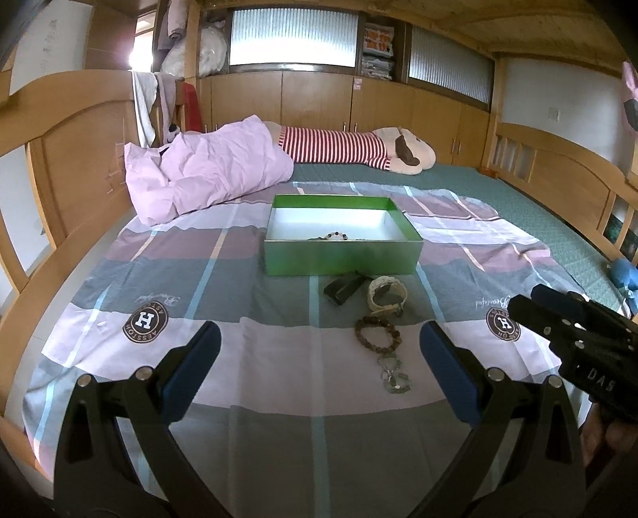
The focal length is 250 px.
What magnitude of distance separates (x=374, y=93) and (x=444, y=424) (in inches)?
56.79

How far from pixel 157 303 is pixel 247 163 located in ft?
1.646

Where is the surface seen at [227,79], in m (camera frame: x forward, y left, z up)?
(0.983, 0.481, 0.905)

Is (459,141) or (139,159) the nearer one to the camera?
(139,159)

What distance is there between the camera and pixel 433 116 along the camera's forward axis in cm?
123.1

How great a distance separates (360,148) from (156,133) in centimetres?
88.9

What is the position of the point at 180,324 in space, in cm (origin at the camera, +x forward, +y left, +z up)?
(31.0, 20.4, -10.6)

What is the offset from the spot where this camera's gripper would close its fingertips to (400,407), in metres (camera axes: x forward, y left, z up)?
(0.101, -0.095, -0.146)

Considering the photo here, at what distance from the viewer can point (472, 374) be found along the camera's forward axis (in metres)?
0.065

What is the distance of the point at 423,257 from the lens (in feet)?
1.597

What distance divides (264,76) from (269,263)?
113.4 cm

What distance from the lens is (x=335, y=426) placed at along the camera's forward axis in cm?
21.5

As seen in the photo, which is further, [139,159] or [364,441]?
[139,159]

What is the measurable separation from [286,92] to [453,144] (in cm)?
110.5

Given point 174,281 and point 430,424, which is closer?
point 430,424

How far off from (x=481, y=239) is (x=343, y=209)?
40.3cm

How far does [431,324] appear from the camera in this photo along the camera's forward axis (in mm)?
101

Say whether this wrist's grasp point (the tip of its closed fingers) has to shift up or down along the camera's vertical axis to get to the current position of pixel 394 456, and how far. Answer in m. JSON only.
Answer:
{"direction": "down", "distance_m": 0.179}

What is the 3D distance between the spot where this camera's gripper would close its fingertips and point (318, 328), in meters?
0.213

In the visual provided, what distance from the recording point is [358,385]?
26.0 centimetres

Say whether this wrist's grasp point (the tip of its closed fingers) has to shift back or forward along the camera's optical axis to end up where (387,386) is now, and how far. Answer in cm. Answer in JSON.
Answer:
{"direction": "forward", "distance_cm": 12.5}

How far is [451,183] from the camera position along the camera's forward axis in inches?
39.72

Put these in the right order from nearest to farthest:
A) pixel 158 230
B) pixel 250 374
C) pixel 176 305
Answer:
pixel 250 374
pixel 176 305
pixel 158 230

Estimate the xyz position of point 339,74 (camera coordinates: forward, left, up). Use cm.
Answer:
(106.1, -11.3, 95.9)

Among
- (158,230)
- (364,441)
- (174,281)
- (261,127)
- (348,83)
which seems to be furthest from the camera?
(348,83)

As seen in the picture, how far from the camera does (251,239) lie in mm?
509

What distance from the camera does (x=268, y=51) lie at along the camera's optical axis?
982mm
